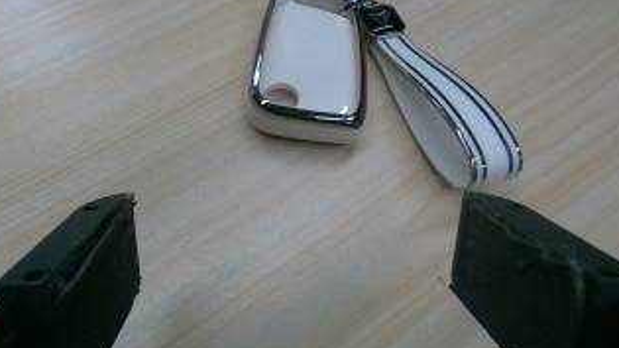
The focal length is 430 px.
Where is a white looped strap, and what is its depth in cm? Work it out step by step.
Location: (466, 142)
Edges: (412, 131), (471, 87)
Apparent size = sqrt((471 - 412)^2 + (131 - 87)^2) = 74 px
Actual size ≈ 2.4 cm
Depth = focal length * actual size / apparent size = 430 * 2.4 / 74 = 13.9 cm
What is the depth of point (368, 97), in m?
0.163
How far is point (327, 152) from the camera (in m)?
0.150
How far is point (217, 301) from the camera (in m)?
0.124
